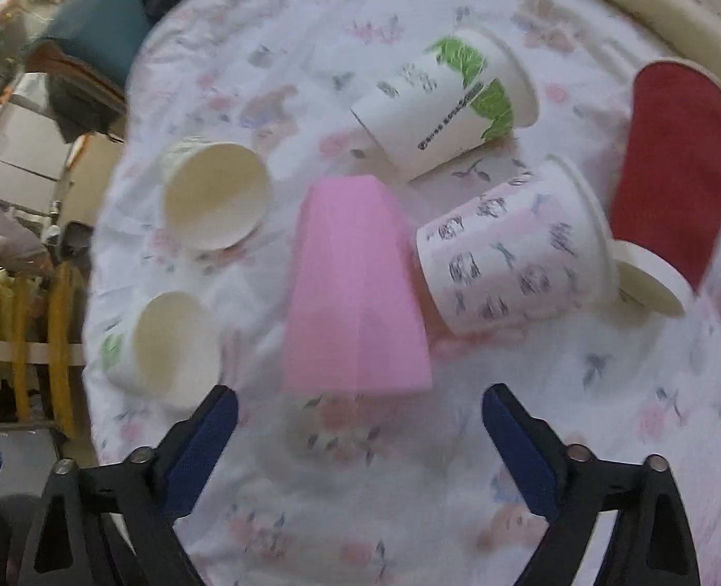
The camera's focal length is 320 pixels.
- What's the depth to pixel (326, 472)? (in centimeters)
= 16.7
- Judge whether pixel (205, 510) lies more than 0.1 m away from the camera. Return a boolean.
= true
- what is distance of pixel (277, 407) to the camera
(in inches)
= 7.1
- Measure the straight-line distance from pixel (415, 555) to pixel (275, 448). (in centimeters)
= 11.1
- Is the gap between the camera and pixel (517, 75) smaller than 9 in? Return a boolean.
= true
